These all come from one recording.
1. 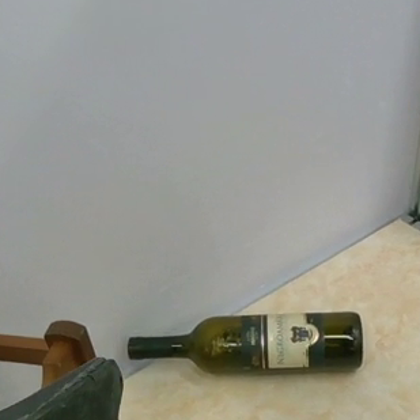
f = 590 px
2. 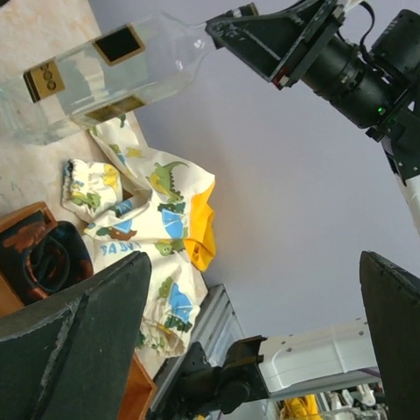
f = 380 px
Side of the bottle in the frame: left.
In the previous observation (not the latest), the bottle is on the right.
